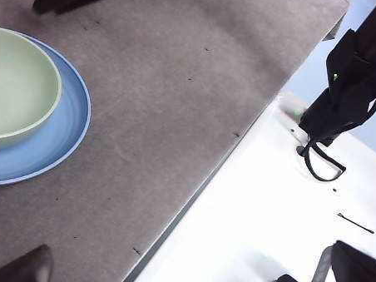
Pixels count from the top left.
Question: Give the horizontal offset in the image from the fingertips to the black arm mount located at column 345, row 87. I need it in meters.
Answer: 0.188 m to the right

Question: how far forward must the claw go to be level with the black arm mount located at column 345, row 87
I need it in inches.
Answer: roughly 14.5 in

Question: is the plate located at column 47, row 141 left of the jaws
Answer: yes

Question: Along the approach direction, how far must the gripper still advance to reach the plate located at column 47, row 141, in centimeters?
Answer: roughly 27.3 cm

